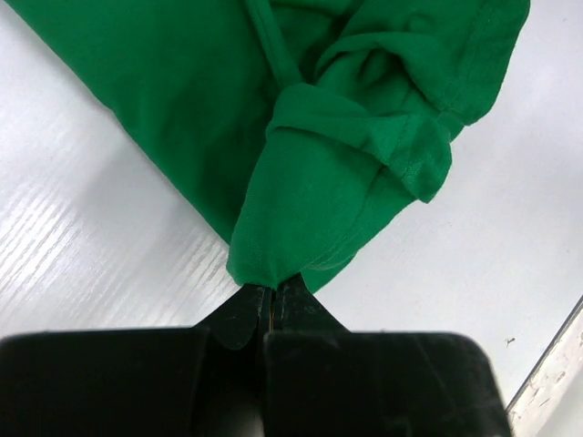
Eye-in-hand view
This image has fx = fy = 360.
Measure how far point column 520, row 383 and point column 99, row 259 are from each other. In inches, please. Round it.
18
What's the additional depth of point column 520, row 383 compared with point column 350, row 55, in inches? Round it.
10
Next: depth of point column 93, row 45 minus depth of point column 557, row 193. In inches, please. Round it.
-8
